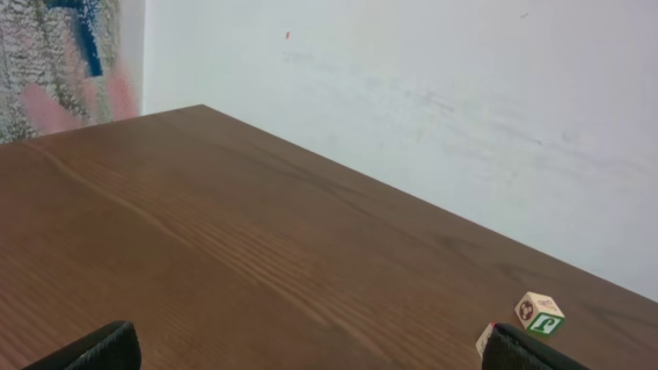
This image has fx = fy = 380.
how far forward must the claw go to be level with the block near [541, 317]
22.9 centimeters.
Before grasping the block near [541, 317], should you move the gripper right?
Yes.
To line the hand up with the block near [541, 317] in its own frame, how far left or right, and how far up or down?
24.3 centimeters to the right / 20.0 centimeters down.
